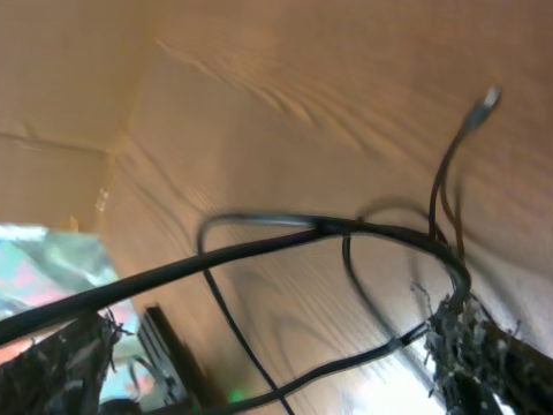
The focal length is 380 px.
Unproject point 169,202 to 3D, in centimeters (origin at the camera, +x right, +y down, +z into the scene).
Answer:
(-18.3, -0.9, 63.3)

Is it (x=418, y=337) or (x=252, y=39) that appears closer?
(x=418, y=337)

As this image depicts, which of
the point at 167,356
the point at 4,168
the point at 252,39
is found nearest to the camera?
the point at 252,39

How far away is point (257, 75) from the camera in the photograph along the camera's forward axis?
0.498 metres

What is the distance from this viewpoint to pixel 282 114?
0.457 meters

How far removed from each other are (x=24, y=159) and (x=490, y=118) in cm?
80.5

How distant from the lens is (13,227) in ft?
2.556

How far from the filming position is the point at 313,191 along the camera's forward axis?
16.18 inches

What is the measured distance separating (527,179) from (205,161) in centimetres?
41.5

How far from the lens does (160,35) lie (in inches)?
28.56

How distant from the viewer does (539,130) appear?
0.887 feet

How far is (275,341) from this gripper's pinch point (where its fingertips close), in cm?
35.6

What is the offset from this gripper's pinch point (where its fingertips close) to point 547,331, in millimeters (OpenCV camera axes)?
(186, 48, 161)

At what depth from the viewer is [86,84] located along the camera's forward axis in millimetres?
733

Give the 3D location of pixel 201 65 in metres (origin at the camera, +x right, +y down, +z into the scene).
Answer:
(-0.124, -0.233, 0.603)

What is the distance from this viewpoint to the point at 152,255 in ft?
2.167

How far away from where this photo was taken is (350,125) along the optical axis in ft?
1.261

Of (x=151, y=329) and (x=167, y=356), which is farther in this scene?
(x=151, y=329)

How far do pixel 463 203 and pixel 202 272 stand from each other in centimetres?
37.1

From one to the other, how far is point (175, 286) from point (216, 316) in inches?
4.57

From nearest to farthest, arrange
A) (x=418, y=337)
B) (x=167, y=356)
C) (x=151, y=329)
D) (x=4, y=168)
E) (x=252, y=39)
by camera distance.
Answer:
(x=418, y=337), (x=252, y=39), (x=167, y=356), (x=151, y=329), (x=4, y=168)

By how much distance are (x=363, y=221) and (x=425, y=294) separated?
0.084 m

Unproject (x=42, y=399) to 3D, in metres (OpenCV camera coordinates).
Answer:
(-0.045, 0.037, 0.069)

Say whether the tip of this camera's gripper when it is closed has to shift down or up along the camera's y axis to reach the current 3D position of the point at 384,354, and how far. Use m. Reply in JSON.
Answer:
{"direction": "down", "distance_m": 0.096}

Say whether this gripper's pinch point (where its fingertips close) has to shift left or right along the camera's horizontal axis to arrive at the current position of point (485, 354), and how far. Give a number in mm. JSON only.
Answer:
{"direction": "right", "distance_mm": 45}

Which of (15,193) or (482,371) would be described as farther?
(15,193)

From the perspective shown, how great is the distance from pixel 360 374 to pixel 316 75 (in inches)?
12.40
